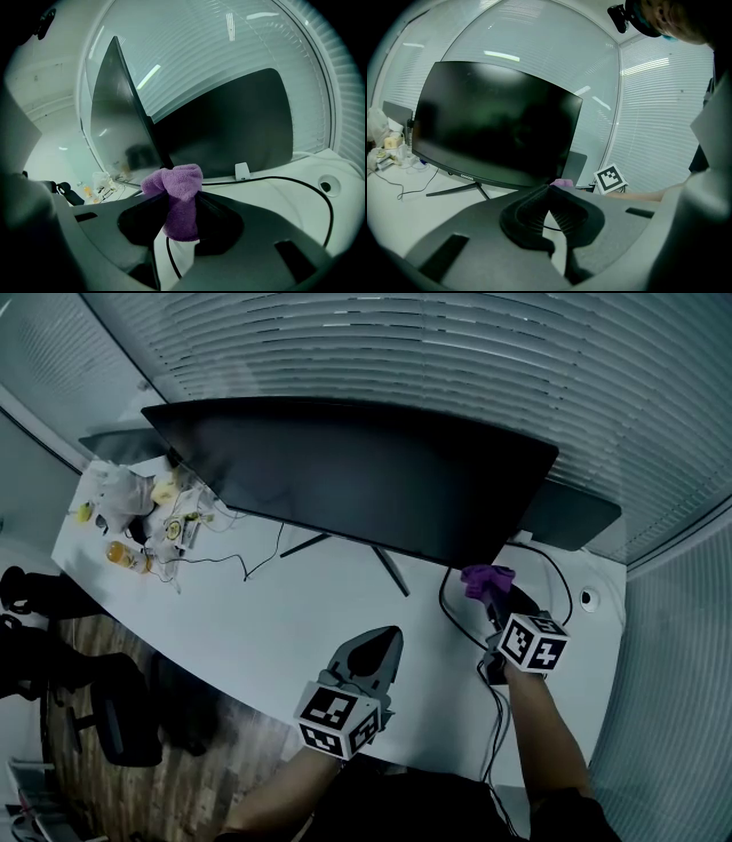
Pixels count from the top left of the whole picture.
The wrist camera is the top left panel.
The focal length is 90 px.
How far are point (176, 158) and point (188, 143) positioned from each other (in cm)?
8.2

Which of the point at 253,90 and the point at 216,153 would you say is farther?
the point at 216,153

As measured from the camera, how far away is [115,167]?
0.280 metres

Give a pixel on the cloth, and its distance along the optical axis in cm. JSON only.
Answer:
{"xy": [177, 199], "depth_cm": 8.4}

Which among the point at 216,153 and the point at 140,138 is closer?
the point at 140,138

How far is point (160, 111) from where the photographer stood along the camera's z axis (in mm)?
297

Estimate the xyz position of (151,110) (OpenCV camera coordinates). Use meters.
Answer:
(-0.124, -0.146, 0.313)

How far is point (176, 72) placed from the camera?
214 mm

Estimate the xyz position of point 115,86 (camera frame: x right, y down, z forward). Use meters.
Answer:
(-0.122, -0.111, 0.111)

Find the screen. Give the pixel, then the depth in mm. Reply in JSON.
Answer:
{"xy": [122, 125], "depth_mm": 137}

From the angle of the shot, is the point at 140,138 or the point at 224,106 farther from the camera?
the point at 224,106

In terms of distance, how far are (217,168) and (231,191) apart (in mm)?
79

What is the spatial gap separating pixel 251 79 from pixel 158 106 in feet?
0.938

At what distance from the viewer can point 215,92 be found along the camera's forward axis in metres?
0.170

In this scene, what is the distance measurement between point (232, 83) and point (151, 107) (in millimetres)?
281

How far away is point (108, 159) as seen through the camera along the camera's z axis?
29.9 cm

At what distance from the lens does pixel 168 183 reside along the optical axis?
0.300 ft

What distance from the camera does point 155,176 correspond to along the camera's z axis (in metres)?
0.101

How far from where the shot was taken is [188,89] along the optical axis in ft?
0.736
